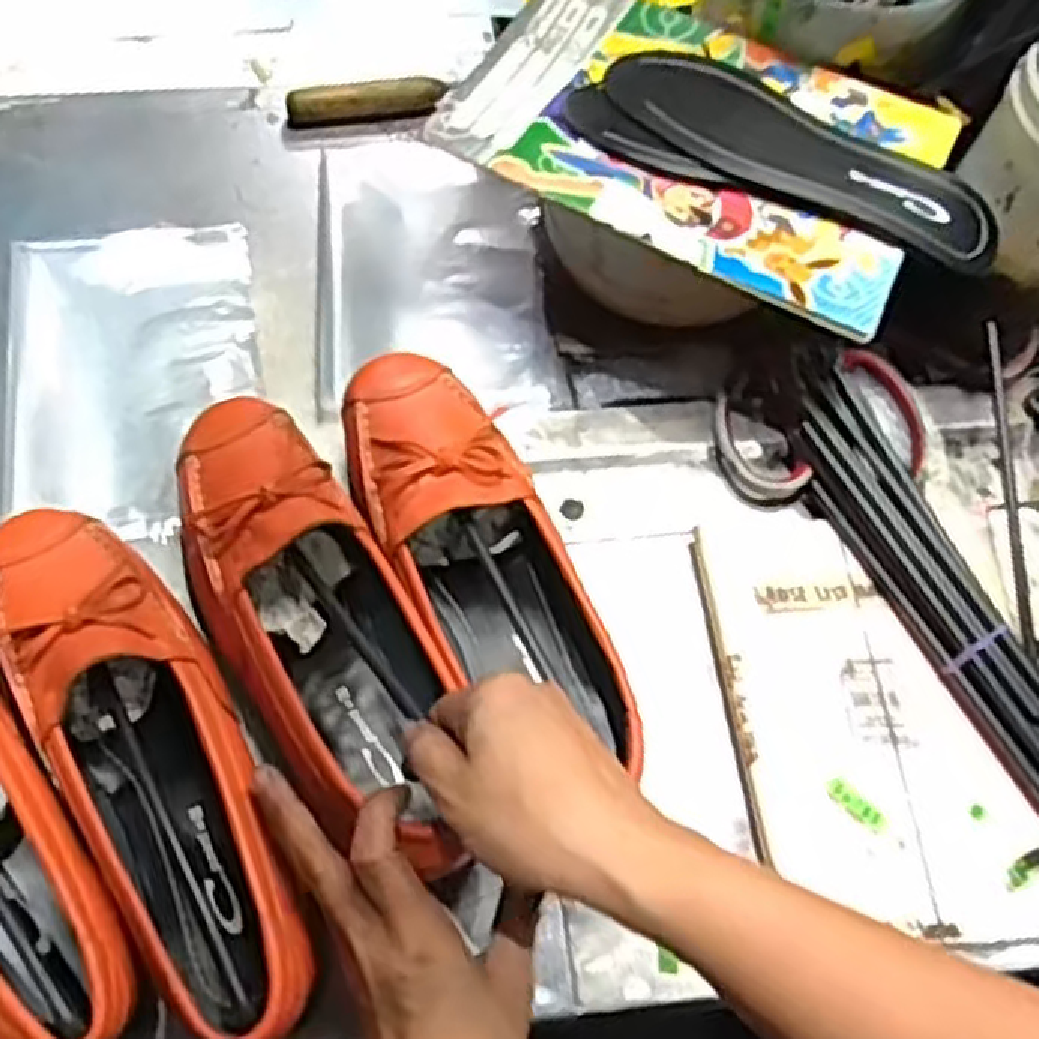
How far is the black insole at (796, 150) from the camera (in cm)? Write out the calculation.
Edges: (608, 65), (993, 257)
True span ~ 22.9 cm
Span in the image = sqrt((993 - 608)**2 + (257 - 65)**2) = 430 px
Focal length ~ 1080 px
Distance = focal length * true span / span in the image = 1080 * 22.9 / 430 = 57.5 cm
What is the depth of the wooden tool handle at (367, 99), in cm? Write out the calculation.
Edges: (286, 110), (446, 94)
True span ~ 10.2 cm
Span in the image = sqrt((446 - 286)**2 + (110 - 94)**2) = 161 px
Distance = focal length * true span / span in the image = 1080 * 10.2 / 161 = 68.4 cm
